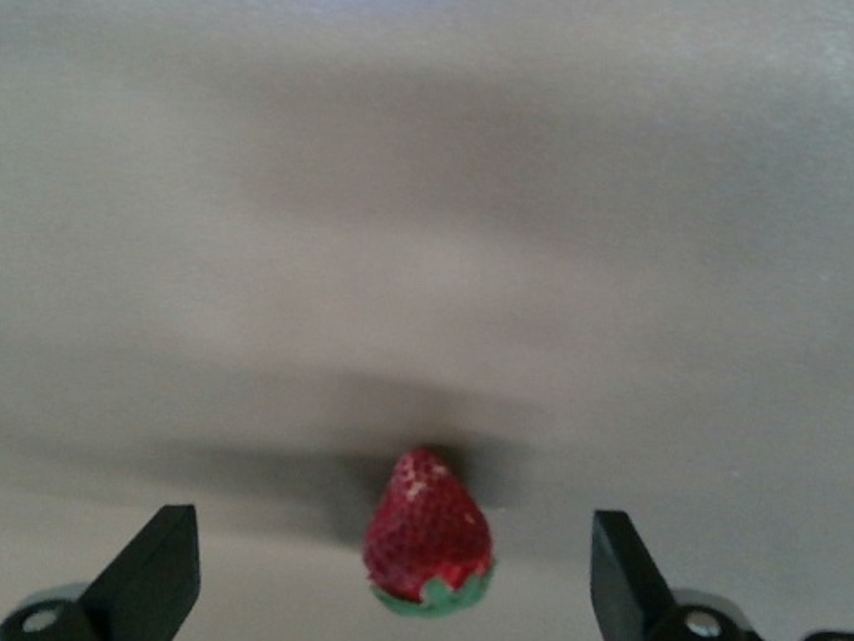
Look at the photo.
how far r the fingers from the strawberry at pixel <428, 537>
17mm
